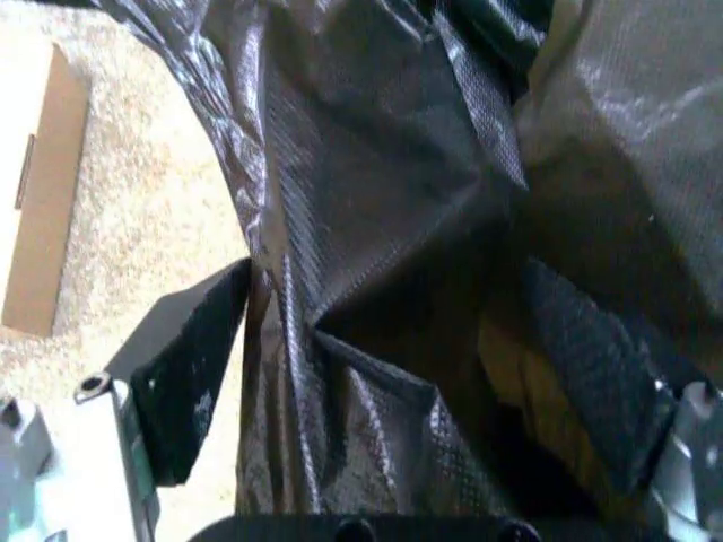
Q1. Estimate the distance between the camera and the spot at column 153, row 436. A rough figure will do. Reply in plain English.
A1. The spot at column 153, row 436 appears at a camera distance of 8 cm.

Q2. Estimate the distance between the camera and the spot at column 38, row 215. A rough figure will do. Reply in plain English.
A2. The spot at column 38, row 215 appears at a camera distance of 29 cm.

Q3. Estimate the distance between the camera and the spot at column 341, row 180. A rough figure will do. Reply in plain English.
A3. The spot at column 341, row 180 appears at a camera distance of 12 cm.

Q4. Estimate the distance between the camera and the spot at column 37, row 54. A rough figure will do. Reply in plain English.
A4. The spot at column 37, row 54 appears at a camera distance of 30 cm.

Q5. Estimate the distance between the camera and the spot at column 318, row 104. A rough figure will do. Reply in plain English.
A5. The spot at column 318, row 104 appears at a camera distance of 12 cm.

Q6. Estimate the distance between the camera and the spot at column 124, row 296. A rough figure will do. Reply in plain English.
A6. The spot at column 124, row 296 appears at a camera distance of 33 cm.

Q7. Depth to the spot at column 237, row 177, please. A rough figure will do. Reply in plain English.
A7. The distance from the camera to the spot at column 237, row 177 is 12 cm.

Q8. The spot at column 124, row 296 is how far from the spot at column 237, row 177? A rough figure will do. Reply in plain English.
A8. In the real scene, the spot at column 237, row 177 and the spot at column 124, row 296 are separated by 27 cm, point to point.

